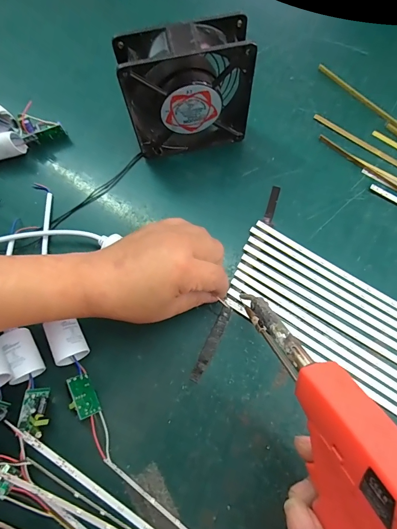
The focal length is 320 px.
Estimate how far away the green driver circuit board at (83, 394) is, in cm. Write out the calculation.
Endpoints: (73, 377), (89, 417)
Real size ≈ 3.9 cm
Size in the image = √((89 - 73)² + (417 - 377)²) = 43 px
Depth = focal length · real size / size in the image = 320 · 3.9 / 43 = 29.0 cm
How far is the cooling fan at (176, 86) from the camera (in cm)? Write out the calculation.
Endpoints: (117, 80), (257, 51)
Real size ≈ 14.6 cm
Size in the image = √((257 - 117)² + (80 - 51)²) = 143 px
Depth = focal length · real size / size in the image = 320 · 14.6 / 143 = 32.7 cm
